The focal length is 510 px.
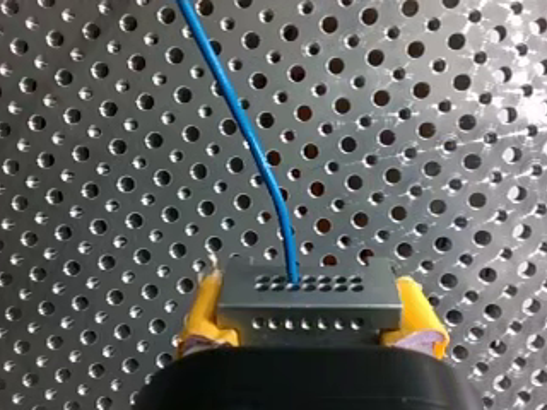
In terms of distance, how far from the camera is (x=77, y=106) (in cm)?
28.0

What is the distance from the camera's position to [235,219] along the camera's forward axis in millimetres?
278

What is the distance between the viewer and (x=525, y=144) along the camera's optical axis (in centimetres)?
25.6

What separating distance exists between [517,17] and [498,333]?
162 mm

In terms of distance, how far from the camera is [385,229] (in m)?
0.269

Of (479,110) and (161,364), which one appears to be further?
(161,364)

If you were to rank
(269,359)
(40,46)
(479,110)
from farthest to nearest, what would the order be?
(40,46), (479,110), (269,359)

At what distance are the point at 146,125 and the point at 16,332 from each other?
140mm

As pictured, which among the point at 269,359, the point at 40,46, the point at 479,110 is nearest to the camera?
the point at 269,359

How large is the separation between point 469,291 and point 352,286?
18.0cm

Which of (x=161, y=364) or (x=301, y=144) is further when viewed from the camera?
(x=161, y=364)

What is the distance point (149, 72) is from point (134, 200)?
0.068 m

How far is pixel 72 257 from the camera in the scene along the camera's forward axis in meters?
0.290

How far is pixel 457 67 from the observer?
0.255m

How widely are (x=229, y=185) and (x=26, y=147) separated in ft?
0.371

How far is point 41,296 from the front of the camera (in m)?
0.295

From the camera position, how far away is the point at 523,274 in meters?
0.265

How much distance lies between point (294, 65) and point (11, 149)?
15.9cm

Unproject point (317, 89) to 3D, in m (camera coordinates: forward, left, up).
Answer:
(0.270, -0.023, 0.060)

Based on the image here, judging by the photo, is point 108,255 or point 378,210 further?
point 108,255

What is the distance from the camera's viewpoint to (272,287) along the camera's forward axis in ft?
0.379

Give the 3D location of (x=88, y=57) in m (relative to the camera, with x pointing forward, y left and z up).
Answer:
(0.276, 0.096, 0.077)

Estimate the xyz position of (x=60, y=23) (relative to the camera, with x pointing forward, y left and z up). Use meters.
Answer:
(0.276, 0.110, 0.094)
